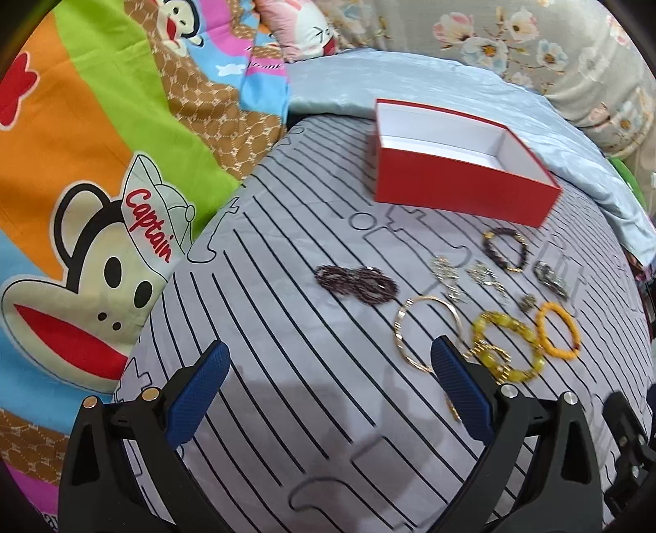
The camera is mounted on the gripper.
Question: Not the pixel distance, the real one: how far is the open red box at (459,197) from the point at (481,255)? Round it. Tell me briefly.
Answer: Approximately 7 centimetres.

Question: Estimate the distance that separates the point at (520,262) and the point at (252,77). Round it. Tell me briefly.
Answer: 56 centimetres

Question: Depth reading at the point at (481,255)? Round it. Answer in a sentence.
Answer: The camera is 22 centimetres from the point at (481,255).

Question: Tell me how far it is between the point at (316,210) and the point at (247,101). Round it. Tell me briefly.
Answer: approx 31 centimetres

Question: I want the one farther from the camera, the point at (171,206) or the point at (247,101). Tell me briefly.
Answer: The point at (247,101), I'd say.

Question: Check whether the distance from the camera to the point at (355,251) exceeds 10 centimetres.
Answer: yes

